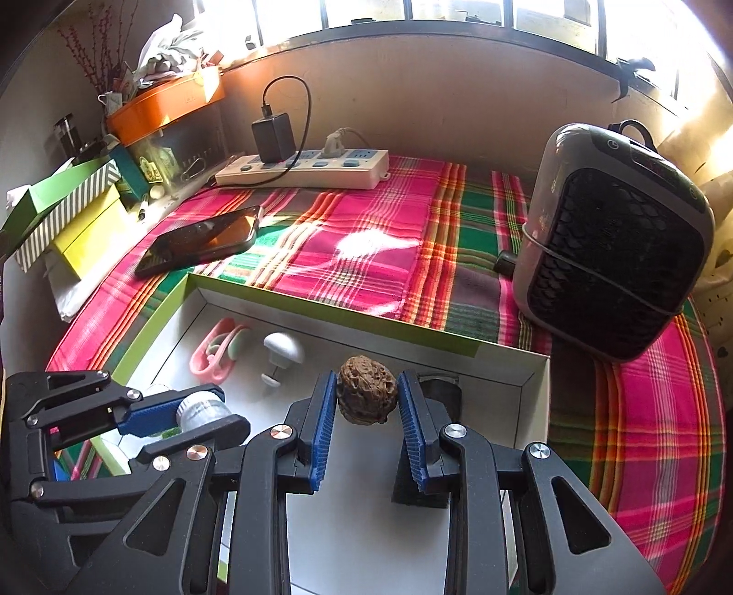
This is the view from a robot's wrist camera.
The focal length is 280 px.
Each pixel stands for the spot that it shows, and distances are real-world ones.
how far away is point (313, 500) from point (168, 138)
0.565 m

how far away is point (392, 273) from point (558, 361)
0.135 m

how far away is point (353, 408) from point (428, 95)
0.414 m

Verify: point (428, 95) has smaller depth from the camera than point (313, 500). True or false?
False

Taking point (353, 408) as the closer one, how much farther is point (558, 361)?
0.037 m

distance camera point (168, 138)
0.347 m

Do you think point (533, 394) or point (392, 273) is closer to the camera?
Point (533, 394)

